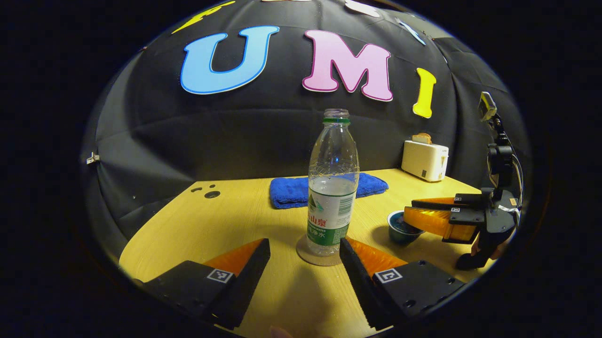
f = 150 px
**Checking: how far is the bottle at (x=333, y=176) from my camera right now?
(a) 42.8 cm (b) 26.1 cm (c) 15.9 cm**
(c)

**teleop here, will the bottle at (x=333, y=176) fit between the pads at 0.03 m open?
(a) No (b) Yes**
(a)

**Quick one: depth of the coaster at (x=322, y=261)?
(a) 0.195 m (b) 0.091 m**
(a)

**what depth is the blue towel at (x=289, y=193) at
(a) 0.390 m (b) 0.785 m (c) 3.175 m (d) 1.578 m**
(a)

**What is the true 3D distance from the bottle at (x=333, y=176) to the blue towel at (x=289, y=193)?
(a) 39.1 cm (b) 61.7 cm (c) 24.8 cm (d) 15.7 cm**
(c)

